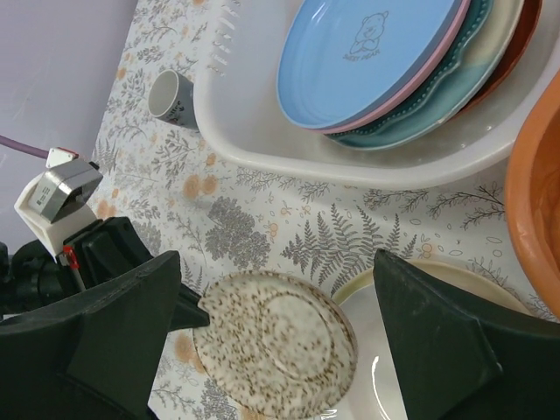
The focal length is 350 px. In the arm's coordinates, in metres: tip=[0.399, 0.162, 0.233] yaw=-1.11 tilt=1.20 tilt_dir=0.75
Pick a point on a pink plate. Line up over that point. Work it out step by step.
Pink plate: pixel (430, 65)
Spot straight below the gripper: (416, 278)
Gap right in the picture ≈ 0.052 m
Gap up in the picture ≈ 0.137 m
Picture right, in the arm's axes = (cos(yaw), sin(yaw)) = (cos(-1.11), sin(-1.11)) = (0.445, -0.896)
Picture up, in the arm's axes = (-sin(yaw), cos(yaw)) = (0.896, 0.445)
Move = gap right · picture right + gap up · picture up = 0.052 · (0.445, -0.896) + 0.137 · (0.896, 0.445) = (0.146, 0.014) m
Target = tip + move = (0.399, 0.162) + (0.146, 0.014) = (0.545, 0.176) m
Length of the move = √(0.146² + 0.014²) = 0.147 m
Lined up already (within 0.02 m)? 0.147 ≥ 0.02, so no
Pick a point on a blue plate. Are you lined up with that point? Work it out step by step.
Blue plate: pixel (353, 52)
Spot straight below the gripper: (416, 278)
Gap right in the picture ≈ -0.016 m
Gap up in the picture ≈ 0.199 m
Picture right, in the arm's axes = (cos(yaw), sin(yaw)) = (cos(-1.11), sin(-1.11)) = (0.445, -0.896)
Picture up, in the arm's axes = (-sin(yaw), cos(yaw)) = (0.896, 0.445)
Move = gap right · picture right + gap up · picture up = -0.016 · (0.445, -0.896) + 0.199 · (0.896, 0.445) = (0.171, 0.103) m
Target = tip + move = (0.399, 0.162) + (0.171, 0.103) = (0.570, 0.265) m
Length of the move = √(0.171² + 0.103²) = 0.200 m
Lined up (within 0.02 m)? 0.200 ≥ 0.02, so no
